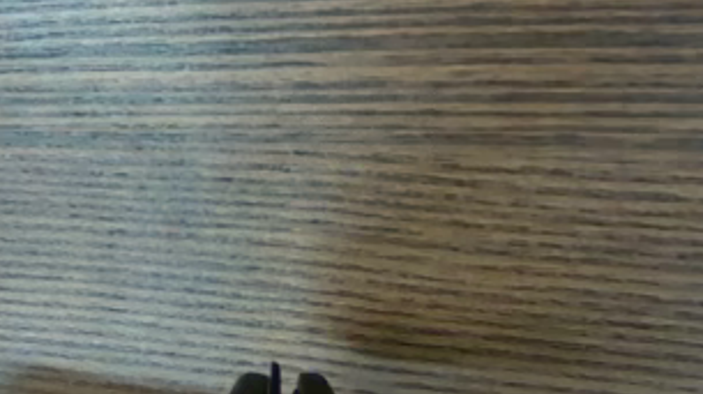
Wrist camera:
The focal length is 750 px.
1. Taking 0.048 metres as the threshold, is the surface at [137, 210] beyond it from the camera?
yes
